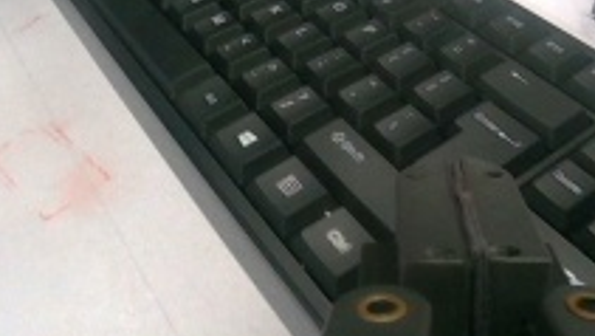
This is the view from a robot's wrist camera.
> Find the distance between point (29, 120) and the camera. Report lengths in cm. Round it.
24 cm
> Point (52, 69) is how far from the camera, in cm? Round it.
26 cm
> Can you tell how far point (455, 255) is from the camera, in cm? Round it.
8 cm
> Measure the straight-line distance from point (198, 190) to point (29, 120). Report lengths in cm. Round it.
8 cm
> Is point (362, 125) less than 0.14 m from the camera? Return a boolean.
false
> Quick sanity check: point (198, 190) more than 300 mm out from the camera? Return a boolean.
false
